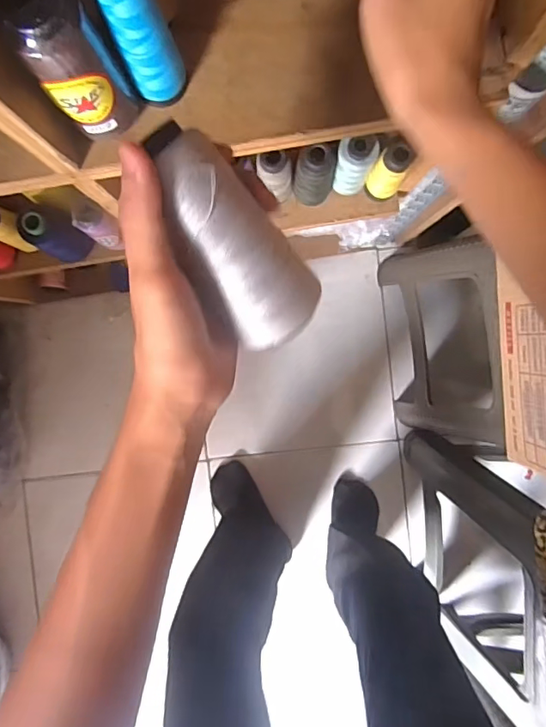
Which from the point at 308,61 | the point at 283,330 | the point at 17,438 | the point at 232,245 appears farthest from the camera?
the point at 17,438

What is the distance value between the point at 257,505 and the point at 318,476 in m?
0.140

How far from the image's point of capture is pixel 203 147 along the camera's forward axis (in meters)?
0.209

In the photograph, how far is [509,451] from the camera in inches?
21.56

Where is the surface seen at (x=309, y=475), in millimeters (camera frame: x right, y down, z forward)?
(76, 236, 1039)

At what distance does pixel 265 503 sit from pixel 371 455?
0.241m

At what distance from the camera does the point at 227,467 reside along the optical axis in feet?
3.329

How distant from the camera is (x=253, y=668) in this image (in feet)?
1.988

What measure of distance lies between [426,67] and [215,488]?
893 millimetres

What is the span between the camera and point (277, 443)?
3.392 feet

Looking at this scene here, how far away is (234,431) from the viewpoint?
1.017 meters

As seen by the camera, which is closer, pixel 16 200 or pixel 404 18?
pixel 404 18

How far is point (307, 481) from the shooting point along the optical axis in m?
1.038

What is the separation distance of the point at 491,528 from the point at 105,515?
2.049 ft

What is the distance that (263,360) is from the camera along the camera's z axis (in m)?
1.012

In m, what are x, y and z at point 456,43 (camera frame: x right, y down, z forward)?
(0.089, -0.155, 0.233)

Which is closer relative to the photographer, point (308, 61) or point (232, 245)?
point (232, 245)

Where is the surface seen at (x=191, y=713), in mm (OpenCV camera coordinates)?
(-86, 368, 524)

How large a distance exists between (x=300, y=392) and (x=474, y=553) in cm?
49.4

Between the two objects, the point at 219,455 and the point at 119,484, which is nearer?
the point at 119,484

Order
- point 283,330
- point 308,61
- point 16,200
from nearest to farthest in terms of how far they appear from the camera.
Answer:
point 283,330
point 308,61
point 16,200

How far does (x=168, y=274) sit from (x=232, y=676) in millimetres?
545

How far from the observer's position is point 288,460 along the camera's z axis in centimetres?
103.8
